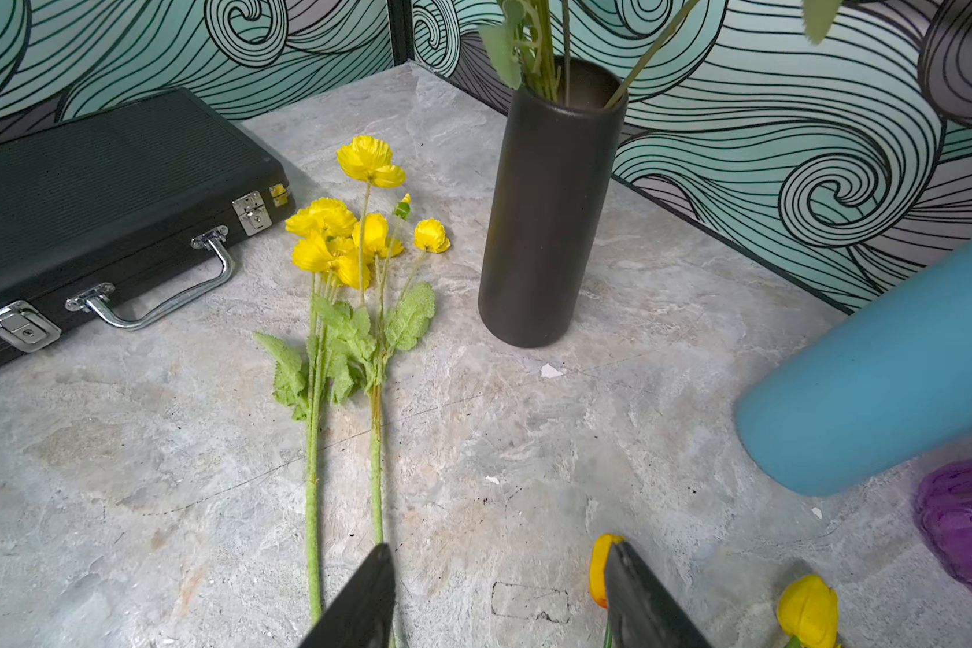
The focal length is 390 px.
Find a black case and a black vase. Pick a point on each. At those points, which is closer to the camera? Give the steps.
Black case: pixel (76, 208), depth ~ 34.3 cm
Black vase: pixel (561, 140), depth ~ 24.1 cm
Compare the depths: 24.1 < 34.3
Answer: black vase
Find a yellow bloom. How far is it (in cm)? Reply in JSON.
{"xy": [365, 157], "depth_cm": 40.1}
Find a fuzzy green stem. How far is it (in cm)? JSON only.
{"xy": [793, 646], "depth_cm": 26.7}
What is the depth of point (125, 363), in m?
0.34
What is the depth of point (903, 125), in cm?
38.6
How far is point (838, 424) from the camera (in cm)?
27.8
